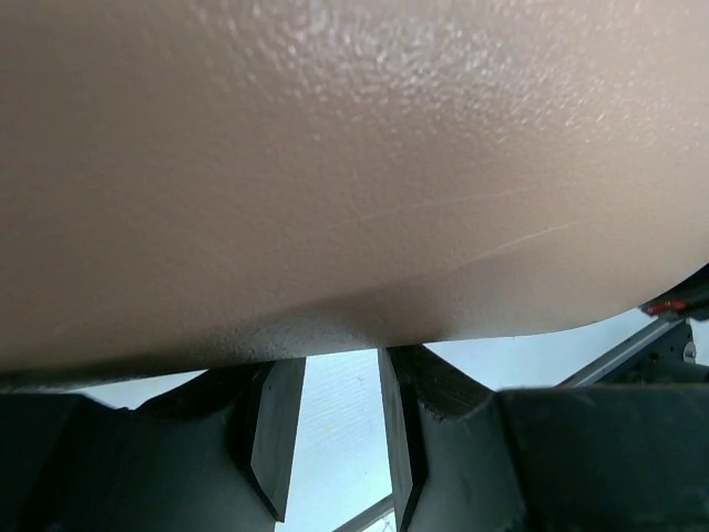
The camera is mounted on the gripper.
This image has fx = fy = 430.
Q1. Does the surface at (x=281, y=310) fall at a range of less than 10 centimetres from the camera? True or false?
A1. true

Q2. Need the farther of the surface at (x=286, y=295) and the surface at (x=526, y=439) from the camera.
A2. the surface at (x=286, y=295)

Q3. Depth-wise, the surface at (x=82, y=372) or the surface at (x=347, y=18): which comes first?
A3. the surface at (x=347, y=18)

